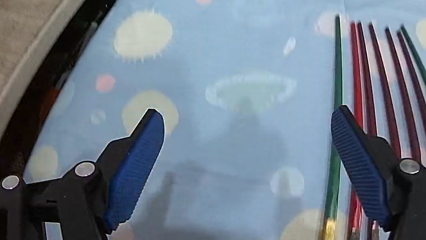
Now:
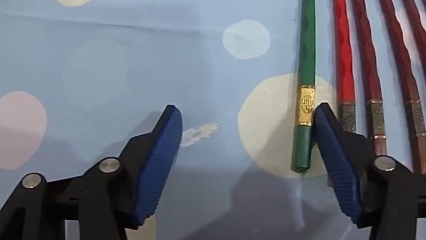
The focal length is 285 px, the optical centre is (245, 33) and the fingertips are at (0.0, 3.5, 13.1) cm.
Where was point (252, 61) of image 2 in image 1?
[291, 199]
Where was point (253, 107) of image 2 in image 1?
[292, 232]
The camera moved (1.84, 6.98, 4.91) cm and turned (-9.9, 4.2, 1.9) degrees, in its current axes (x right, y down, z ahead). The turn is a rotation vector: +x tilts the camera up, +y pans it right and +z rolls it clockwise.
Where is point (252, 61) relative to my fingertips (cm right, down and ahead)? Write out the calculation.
Match in image 1: (291, 199)
Lens distortion: too large to triangulate
Depth ≈ 14.1 cm
Right of the camera = (x - centre x) * depth / focal length = (252 - 245) * 14.1 / 285 = 0.3 cm
Down from the camera = (y - centre y) * depth / focal length = (61 - 33) * 14.1 / 285 = 1.4 cm
Offset = (right, down, depth) - fingertips = (0.3, 1.4, 14.1) - (0.0, 3.5, 13.1) = (0.3, -2.1, 1.0) cm
Would closing now pinch that exact spot? no
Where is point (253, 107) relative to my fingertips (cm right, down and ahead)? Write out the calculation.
Match in image 1: (292, 232)
Lens distortion: too large to triangulate
Depth ≈ 12.8 cm
Right of the camera = (x - centre x) * depth / focal length = (253 - 245) * 12.8 / 285 = 0.4 cm
Down from the camera = (y - centre y) * depth / focal length = (107 - 33) * 12.8 / 285 = 3.3 cm
Offset = (right, down, depth) - fingertips = (0.4, 3.3, 12.8) - (0.0, 3.5, 13.1) = (0.4, -0.2, -0.3) cm
Would closing now pinch that exact spot? yes
